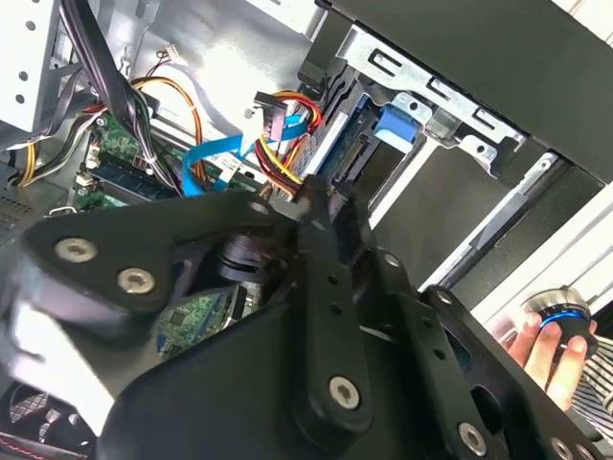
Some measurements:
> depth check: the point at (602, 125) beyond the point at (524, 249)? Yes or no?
No
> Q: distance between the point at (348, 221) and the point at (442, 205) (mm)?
118 mm
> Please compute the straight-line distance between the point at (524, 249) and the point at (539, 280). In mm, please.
278 mm
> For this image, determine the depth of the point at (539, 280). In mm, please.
399 mm
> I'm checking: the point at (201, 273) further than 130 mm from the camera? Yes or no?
No
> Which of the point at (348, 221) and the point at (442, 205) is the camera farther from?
The point at (442, 205)
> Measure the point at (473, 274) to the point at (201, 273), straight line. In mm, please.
132 mm
